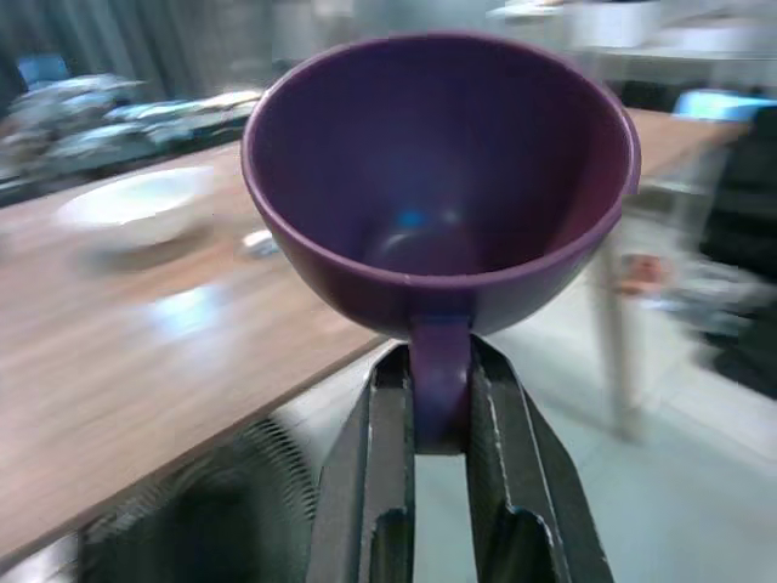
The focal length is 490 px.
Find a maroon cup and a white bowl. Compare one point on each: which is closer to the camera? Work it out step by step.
Maroon cup: at (438, 179), depth ≈ 16.4 cm
White bowl: at (123, 205), depth ≈ 57.3 cm
Compare the depths: 16.4 < 57.3
Closer: maroon cup
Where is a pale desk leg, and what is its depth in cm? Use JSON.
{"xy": [616, 339], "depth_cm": 90.4}
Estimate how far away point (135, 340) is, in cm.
41.1
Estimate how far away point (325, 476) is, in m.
0.072
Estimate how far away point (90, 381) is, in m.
0.375
